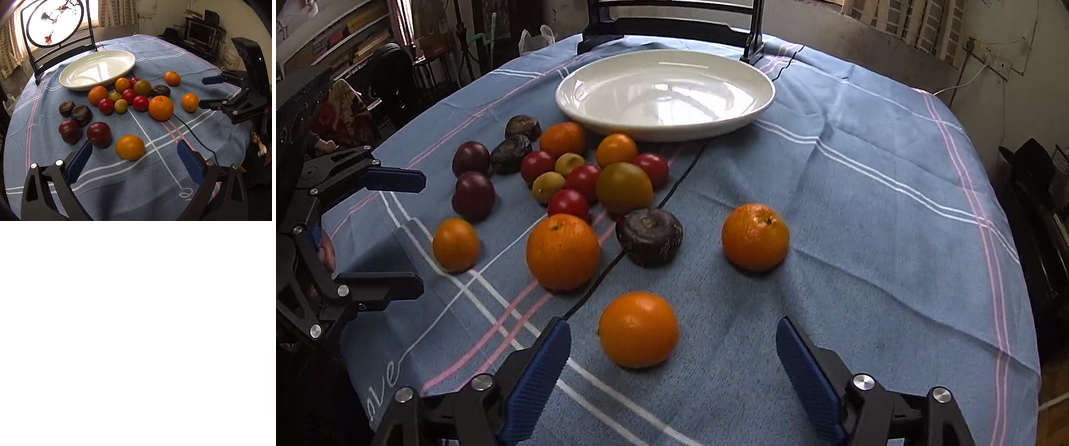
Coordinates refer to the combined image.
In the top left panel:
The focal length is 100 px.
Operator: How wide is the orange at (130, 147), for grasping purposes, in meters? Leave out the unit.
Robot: 0.040
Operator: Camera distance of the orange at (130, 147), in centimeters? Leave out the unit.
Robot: 12.6
